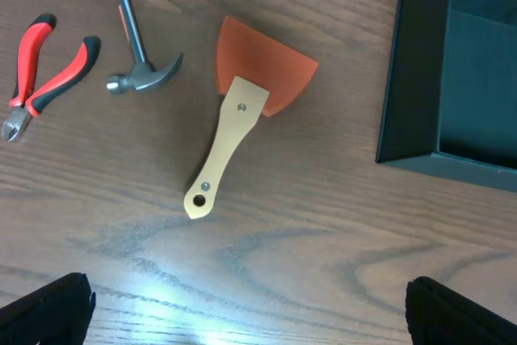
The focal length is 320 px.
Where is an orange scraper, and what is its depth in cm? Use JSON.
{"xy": [263, 71], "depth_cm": 29.3}
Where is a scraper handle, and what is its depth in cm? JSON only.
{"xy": [246, 97], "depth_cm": 28.1}
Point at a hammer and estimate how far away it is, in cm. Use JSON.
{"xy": [144, 79], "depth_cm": 27.4}
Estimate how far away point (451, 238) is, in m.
0.319
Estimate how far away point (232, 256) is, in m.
0.287
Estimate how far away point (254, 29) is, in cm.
29.8
